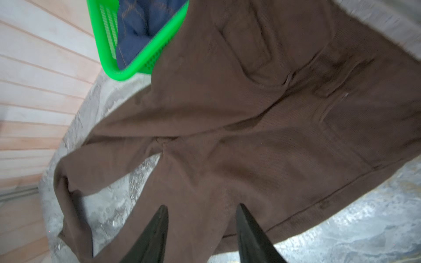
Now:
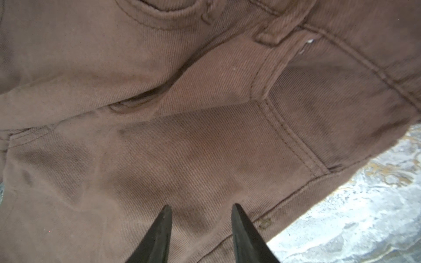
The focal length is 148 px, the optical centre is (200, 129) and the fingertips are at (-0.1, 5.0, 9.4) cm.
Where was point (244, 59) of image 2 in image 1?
[307, 104]
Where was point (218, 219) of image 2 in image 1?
[289, 200]
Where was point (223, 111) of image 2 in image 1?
[292, 129]
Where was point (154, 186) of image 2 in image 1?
[246, 173]
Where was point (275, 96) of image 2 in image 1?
[328, 121]
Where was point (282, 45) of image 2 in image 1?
[329, 97]
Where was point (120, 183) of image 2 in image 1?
[225, 169]
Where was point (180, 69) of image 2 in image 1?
[268, 108]
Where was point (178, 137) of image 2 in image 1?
[261, 144]
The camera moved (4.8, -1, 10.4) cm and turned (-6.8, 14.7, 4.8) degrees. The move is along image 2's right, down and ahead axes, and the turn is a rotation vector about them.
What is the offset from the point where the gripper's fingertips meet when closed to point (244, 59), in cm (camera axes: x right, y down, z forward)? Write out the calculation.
Match in image 1: (307, 104)
Lens distortion: small, but non-square pixels can throw off triangulation
Depth ≈ 8.5 cm
Right of the camera ≈ 2.5 cm
Down from the camera ≈ -3.8 cm
From the fingertips = (right, down, depth) - fingertips = (2.5, -3.8, 8.5) - (-0.1, 5.0, 9.4) = (2.6, -8.8, -0.9) cm
Is that point where the fingertips would close? no
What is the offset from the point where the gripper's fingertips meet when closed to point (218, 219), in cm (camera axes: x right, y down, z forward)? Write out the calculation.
Match in image 1: (289, 200)
Lens distortion: small
Without the rotation = (289, 200) rotated by (6.8, -14.7, -4.8) degrees = (245, 168)
Disparity in y = 168 - 219 = -51 px
Pixels from centre = 168 - 129 = 39 px
Depth = (focal length · move down - pixels from centre · move ahead) / disparity = (148 · (-1) - 39 · 10.4) / (-51) = (-148 - 405.6) / (-51) = -553.6 / (-51) = 10.9 cm
Right of the camera ≈ 1.3 cm
Down from the camera ≈ 6.3 cm
From the fingertips = (right, down, depth) - fingertips = (1.3, 6.3, 10.9) - (-0.1, 5.0, 9.4) = (1.4, 1.3, 1.5) cm
Is that point where the fingertips would close? maybe
